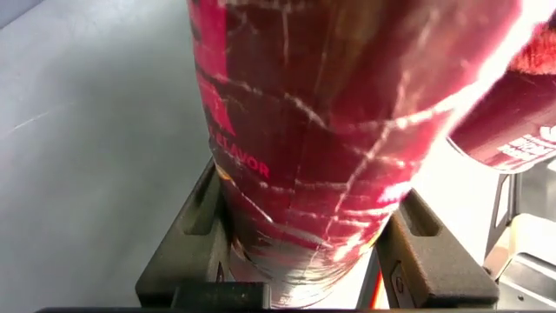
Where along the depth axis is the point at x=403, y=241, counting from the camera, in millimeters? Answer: Roughly 79 mm.
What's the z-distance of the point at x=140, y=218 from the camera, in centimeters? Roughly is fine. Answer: Depth: 15 cm.
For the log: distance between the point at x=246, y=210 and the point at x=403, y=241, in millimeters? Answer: ~44 mm
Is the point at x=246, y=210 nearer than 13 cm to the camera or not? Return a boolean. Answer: True
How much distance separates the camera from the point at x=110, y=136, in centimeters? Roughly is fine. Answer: Depth: 17 cm.
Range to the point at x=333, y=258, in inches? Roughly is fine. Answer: The camera is 3 in from the point at x=333, y=258.
